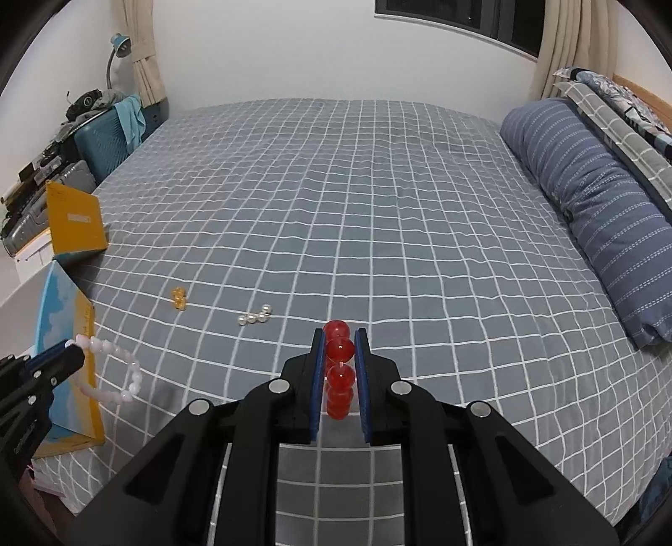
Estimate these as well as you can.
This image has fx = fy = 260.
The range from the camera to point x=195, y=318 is 11.4 in.
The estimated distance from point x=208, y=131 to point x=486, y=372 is 40.5 in.
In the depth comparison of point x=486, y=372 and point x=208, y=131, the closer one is point x=486, y=372.
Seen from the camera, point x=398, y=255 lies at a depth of 15.2 in.
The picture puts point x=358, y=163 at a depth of 23.5 in.
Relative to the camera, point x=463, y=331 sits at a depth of 11.4 in.
